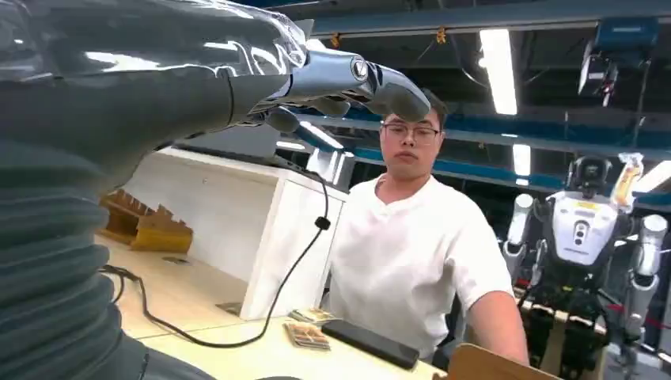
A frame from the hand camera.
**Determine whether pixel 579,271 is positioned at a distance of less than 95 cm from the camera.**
no

